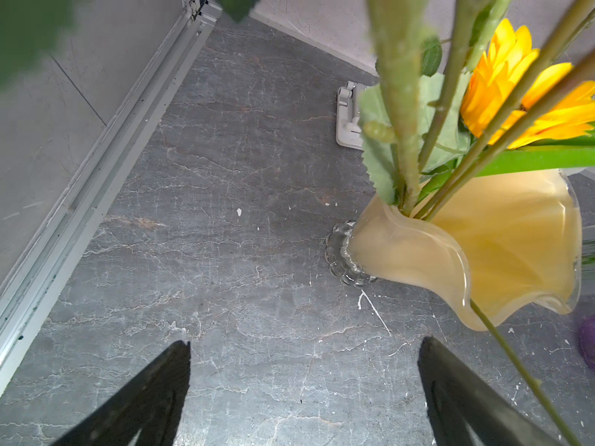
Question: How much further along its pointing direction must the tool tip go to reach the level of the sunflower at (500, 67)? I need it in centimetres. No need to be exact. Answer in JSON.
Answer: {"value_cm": 7}

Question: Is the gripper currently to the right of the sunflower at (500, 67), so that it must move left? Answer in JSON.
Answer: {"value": false}

